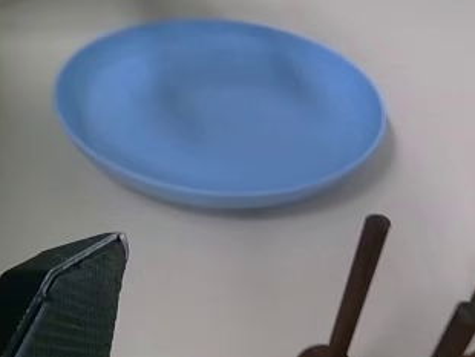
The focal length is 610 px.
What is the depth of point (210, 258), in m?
0.28
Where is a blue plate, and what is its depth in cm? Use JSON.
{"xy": [203, 112], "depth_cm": 36.2}
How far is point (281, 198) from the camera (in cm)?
29.7
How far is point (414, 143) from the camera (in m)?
0.38
